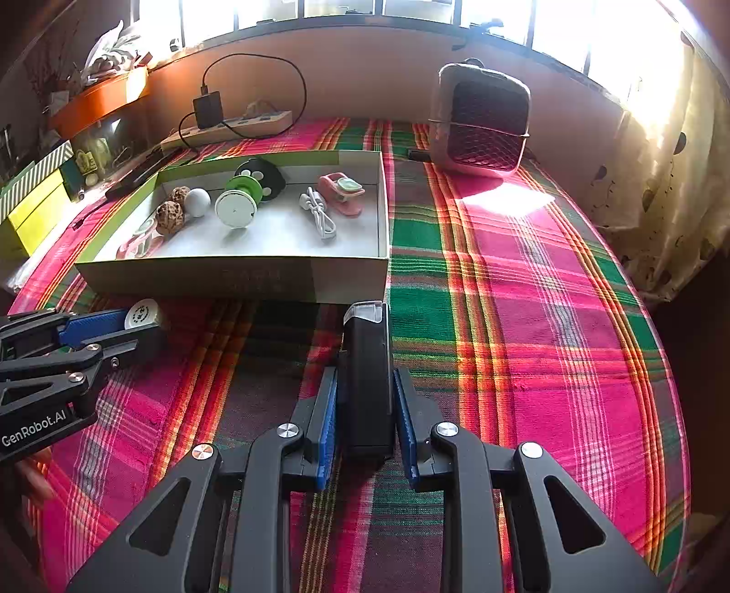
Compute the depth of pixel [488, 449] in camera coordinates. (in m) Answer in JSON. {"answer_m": 0.072}
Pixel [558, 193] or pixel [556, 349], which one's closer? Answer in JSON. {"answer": "pixel [556, 349]"}
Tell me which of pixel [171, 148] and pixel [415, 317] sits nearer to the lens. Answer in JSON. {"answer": "pixel [415, 317]"}
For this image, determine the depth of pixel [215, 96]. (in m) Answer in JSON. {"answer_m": 0.343}
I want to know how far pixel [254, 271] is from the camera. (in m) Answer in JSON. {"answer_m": 0.138}
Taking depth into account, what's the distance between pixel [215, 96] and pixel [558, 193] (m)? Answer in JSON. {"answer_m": 0.581}
